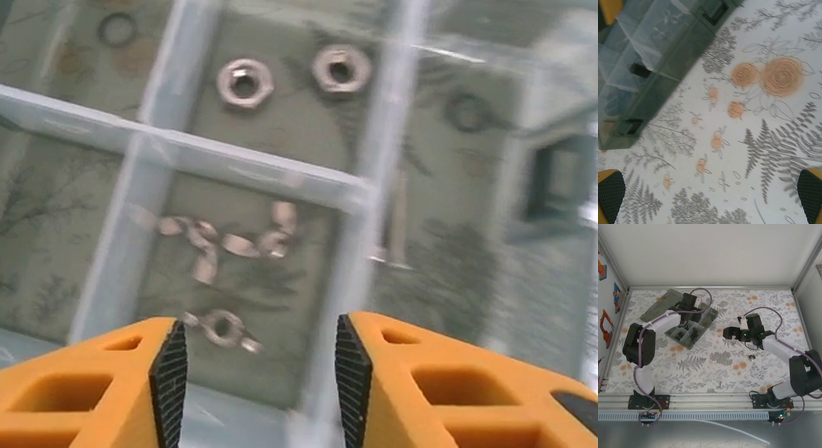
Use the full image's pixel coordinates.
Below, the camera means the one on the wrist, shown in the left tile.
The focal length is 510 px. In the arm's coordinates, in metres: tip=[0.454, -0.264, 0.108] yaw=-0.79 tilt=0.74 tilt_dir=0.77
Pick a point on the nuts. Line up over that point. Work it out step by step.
Nuts: at (244, 82)
Spot straight below the gripper: (263, 325)
Error right in the picture ≈ -0.005 m
Error up in the picture ≈ 0.089 m
Picture right, in the arm's axes = (cos(yaw), sin(yaw)) = (cos(-0.79), sin(-0.79)) = (0.704, -0.710)
Picture up, in the arm's axes = (-sin(yaw), cos(yaw)) = (0.710, 0.704)
Move = error right × picture right + error up × picture up = -0.005 × (0.704, -0.710) + 0.089 × (0.710, 0.704) = (0.060, 0.066) m
Goal = tip + move = (0.454, -0.264) + (0.060, 0.066) = (0.514, -0.198) m
Distance to move = √(0.060² + 0.066²) = 0.089 m
Lined up before the move (within 0.02 m)? 0.089 ≥ 0.02, so no
